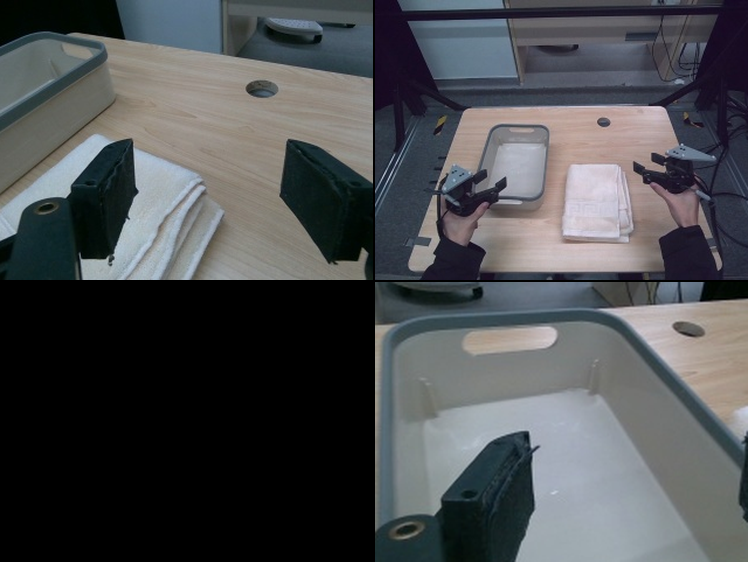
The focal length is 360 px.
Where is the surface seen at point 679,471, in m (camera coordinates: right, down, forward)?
(0.088, 0.037, 0.261)

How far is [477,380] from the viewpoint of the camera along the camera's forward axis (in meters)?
0.34

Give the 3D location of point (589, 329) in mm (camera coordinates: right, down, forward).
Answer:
(27, -86, 336)

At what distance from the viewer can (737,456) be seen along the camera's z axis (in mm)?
204

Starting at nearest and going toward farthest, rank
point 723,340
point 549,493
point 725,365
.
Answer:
point 549,493 < point 725,365 < point 723,340

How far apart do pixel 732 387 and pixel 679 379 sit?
0.644 ft

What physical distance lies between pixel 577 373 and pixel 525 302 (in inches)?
62.00

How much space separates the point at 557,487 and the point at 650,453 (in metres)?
0.08

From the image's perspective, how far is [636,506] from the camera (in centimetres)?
27.3

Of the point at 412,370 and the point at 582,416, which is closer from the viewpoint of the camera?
the point at 412,370

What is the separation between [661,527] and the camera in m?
0.26

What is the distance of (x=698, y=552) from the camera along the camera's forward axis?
9.60 inches

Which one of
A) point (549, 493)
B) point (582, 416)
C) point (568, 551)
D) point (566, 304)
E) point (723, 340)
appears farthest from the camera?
point (566, 304)

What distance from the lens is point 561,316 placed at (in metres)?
0.33

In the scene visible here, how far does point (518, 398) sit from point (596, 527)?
0.16 meters

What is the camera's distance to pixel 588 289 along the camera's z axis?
2037 millimetres

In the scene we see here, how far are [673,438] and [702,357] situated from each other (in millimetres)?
241

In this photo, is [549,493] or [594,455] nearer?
[549,493]

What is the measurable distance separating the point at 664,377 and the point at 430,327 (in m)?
0.19

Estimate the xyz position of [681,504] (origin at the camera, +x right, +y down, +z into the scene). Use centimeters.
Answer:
(9.1, 6.3, 26.5)

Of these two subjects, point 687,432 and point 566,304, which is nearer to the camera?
point 687,432

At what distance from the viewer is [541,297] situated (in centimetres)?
189.5

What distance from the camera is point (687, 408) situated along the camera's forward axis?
24.4 cm
